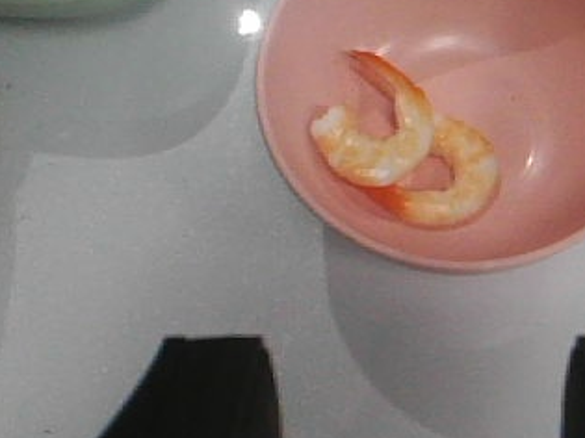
Find how much deeper the spot at [513, 231] is than the spot at [199, 407] in this image. [inches]
roughly 8.4 in
30 in — is the spot at [67, 346] closer than that to the camera? Answer yes or no.
yes
What distance is the spot at [190, 231] from the camera at, in inches?
roughly 13.8 in
Let me check the distance from the spot at [578, 153] to the spot at [513, 231]. [inches]
roughly 1.5 in
The spot at [530, 227] from the spot at [190, 231], distance, in inches?
roughly 5.0 in
Check whether the distance from the camera to the spot at [539, 336] is below 9 in. Answer yes or no.
no
How far back from the lens is the spot at [578, 153], in inches?
roughly 12.4 in
what depth is the spot at [530, 227] at
[inches]
roughly 12.2 in
